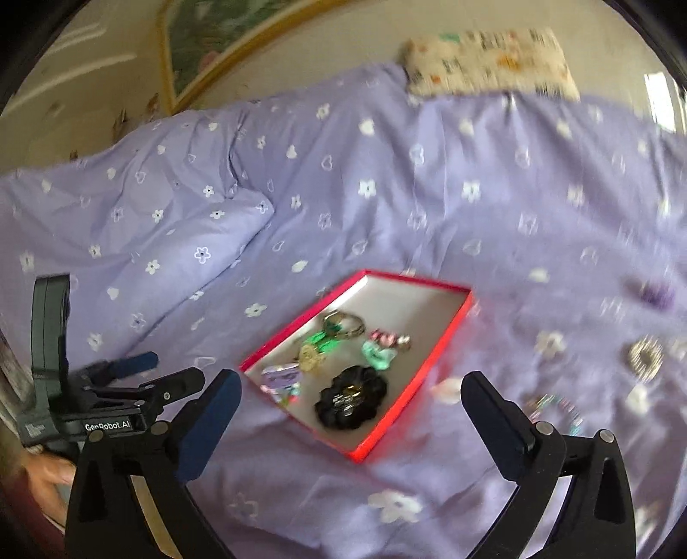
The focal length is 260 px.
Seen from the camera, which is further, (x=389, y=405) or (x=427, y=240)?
(x=427, y=240)

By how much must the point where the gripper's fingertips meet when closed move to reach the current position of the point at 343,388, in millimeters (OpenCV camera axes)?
(-7, 67, 150)

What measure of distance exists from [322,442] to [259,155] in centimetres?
80.2

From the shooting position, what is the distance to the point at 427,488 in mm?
168

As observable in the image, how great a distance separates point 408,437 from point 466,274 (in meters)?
0.296

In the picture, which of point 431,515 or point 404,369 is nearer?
point 431,515

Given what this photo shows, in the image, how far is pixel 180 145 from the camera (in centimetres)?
67.4

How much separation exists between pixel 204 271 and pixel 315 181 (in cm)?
37.6

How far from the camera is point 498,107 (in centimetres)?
41.6

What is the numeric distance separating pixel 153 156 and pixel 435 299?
0.928 metres

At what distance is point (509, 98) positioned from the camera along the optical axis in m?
0.400

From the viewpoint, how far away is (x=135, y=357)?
0.198 meters

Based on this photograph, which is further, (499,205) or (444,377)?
(499,205)

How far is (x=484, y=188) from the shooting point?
1.560 feet

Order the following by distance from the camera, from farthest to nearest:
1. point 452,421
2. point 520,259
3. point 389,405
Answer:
point 520,259 > point 389,405 > point 452,421

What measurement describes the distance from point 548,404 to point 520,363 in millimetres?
65

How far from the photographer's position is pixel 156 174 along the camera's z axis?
617 mm

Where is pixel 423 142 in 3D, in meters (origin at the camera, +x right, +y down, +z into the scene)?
(0.161, -0.333, 0.491)

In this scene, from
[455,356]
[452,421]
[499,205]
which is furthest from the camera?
[499,205]

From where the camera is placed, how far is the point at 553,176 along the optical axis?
1.277 feet

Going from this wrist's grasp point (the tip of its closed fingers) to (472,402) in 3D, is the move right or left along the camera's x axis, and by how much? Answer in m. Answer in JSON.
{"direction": "right", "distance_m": 0.049}

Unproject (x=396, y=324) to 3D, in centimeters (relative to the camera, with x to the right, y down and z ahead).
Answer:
(6.9, 4.3, 37.6)

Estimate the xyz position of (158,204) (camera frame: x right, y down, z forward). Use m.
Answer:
(-0.585, -0.277, 0.624)

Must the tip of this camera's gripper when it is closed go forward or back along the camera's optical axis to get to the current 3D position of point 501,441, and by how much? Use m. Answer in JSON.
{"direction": "back", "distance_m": 0.061}

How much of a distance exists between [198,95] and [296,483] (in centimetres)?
166.9

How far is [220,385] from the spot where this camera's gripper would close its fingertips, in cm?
6.5

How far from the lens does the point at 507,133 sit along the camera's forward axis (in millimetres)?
420
